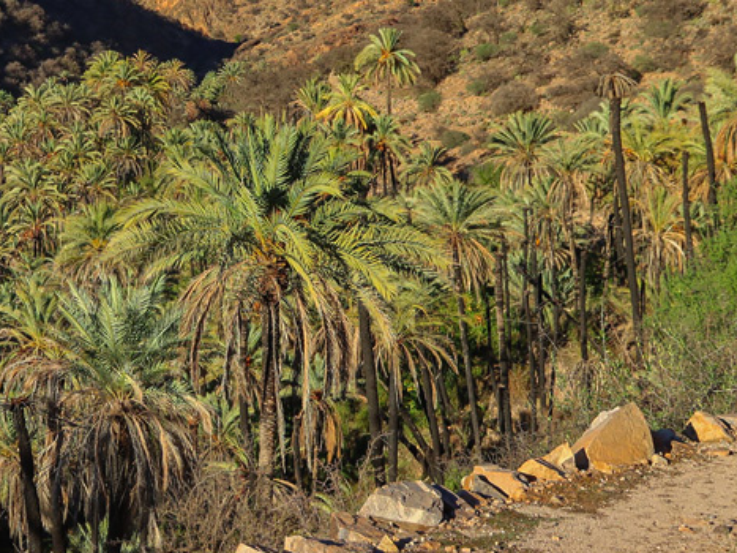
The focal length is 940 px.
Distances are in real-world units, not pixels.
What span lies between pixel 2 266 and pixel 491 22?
44.6 m

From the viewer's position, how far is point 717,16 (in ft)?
211

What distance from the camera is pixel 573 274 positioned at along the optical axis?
134 ft

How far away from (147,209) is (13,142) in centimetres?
4937

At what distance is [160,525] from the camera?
2261 cm

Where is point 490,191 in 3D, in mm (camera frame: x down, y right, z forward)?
(-2765, 3868, 31552)

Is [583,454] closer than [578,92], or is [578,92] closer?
[583,454]

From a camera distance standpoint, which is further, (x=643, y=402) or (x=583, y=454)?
(x=643, y=402)

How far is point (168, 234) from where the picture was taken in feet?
50.0

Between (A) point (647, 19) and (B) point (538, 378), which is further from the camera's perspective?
(A) point (647, 19)

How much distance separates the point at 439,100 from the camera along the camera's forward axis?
69.0 meters

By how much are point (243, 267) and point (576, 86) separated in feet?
165

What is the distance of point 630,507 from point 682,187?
29.3m

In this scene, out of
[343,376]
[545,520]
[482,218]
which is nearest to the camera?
[545,520]

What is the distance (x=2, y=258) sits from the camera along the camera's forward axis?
154ft

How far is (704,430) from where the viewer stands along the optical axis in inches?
343

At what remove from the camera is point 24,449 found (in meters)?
19.1

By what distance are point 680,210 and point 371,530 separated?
3274 centimetres

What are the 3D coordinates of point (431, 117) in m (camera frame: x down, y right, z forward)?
(-11.22, 4.27, 67.60)

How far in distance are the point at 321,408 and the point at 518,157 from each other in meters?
18.0

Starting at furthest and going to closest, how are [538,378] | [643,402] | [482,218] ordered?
[538,378] > [482,218] > [643,402]

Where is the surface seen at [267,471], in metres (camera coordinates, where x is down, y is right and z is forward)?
(3.94, -2.07, 18.87)

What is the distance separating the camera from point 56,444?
1921cm
